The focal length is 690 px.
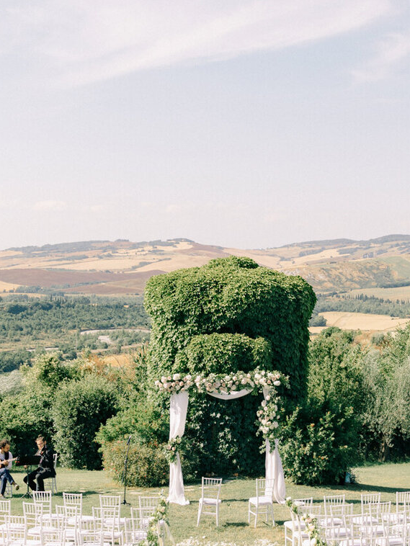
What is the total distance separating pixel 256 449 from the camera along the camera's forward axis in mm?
21660

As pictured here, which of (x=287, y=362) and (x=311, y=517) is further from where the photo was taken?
(x=287, y=362)

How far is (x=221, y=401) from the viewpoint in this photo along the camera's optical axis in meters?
21.1

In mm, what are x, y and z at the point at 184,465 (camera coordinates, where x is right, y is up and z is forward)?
(-650, -6359, 22219)

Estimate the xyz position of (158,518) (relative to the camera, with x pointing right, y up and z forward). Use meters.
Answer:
(-0.91, -4.92, 13.51)

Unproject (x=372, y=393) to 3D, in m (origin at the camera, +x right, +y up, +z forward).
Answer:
(8.53, -6.23, 34.43)

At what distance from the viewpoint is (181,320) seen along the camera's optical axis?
2131 cm

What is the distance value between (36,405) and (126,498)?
10.9 m

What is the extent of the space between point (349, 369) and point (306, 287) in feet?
43.1

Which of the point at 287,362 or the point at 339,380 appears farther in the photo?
the point at 339,380

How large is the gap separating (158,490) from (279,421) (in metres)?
4.65

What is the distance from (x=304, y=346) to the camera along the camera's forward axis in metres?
22.1

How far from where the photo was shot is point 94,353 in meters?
67.5

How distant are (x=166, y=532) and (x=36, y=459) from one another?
20.2ft

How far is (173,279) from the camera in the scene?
21.9 metres

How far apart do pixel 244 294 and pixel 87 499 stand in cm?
752

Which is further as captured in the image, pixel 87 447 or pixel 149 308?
pixel 87 447

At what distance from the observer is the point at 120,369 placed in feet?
138

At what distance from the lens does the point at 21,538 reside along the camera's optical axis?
1341 cm

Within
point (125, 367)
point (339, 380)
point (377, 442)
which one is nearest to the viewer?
point (339, 380)

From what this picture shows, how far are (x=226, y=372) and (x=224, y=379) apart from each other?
0.42 metres

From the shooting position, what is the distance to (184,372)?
2036cm

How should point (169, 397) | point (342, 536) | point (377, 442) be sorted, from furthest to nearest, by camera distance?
point (377, 442)
point (169, 397)
point (342, 536)
